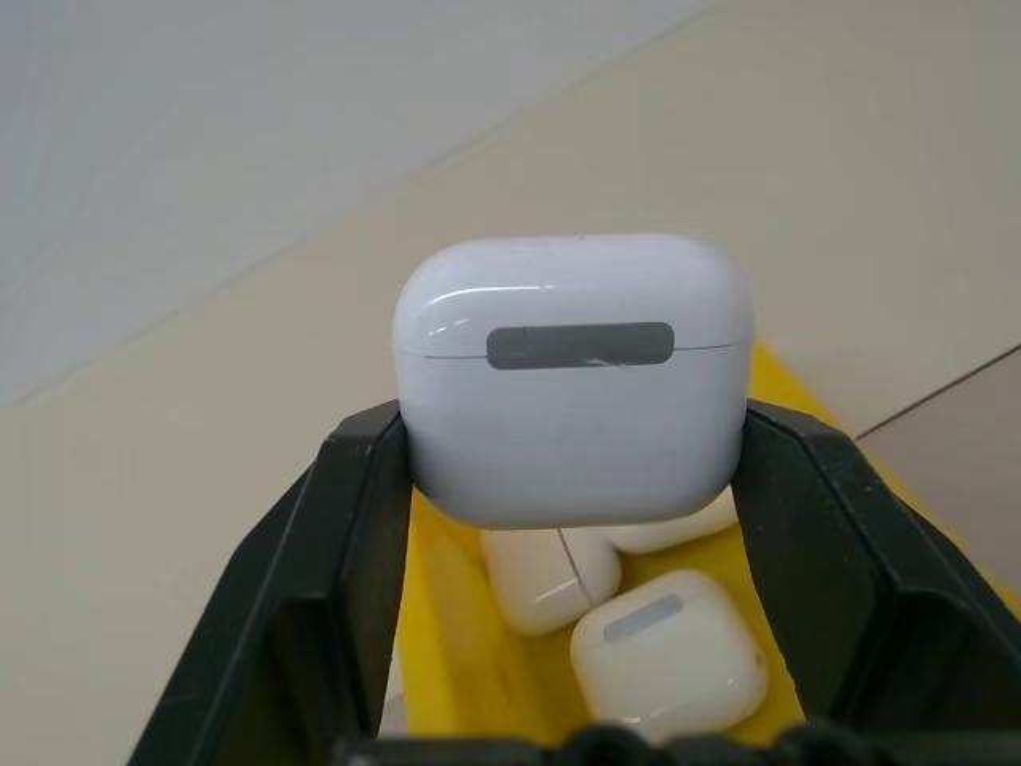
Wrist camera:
How wide does the hand have to open to take the case seen at (571, 374) in inches? Answer in JSON.
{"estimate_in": 1.9}
Quick one: depth of the case seen at (571, 374) in inches? Answer in JSON.
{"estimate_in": 3.3}
